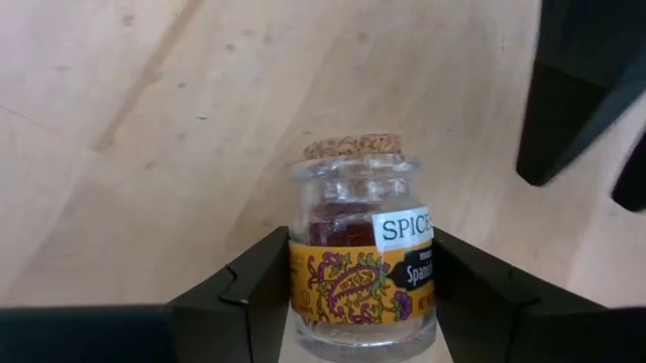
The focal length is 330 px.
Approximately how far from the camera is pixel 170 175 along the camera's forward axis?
0.353 ft

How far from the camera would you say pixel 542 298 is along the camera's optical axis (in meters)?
0.06

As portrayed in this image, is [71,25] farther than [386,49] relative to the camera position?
No

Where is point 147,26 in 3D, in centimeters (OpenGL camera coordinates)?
(-5.9, 5.3, -10.9)

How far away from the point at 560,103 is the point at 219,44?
0.365 feet

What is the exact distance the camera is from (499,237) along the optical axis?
0.456ft

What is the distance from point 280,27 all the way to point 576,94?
0.10m

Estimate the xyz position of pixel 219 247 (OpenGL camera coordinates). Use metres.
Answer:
(-0.035, -0.022, -0.110)

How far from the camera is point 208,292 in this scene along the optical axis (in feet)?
0.21

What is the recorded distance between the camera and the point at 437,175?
0.13 metres

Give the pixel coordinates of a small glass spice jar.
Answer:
(360, 251)

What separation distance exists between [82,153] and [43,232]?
0.03 m

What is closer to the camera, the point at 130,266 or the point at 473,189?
the point at 130,266

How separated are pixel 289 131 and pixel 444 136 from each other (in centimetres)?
6.5

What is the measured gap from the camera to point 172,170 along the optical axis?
0.354 feet

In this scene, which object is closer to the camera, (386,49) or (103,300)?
(103,300)

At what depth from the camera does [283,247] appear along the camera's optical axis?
0.290ft

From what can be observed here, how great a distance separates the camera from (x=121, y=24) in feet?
0.35
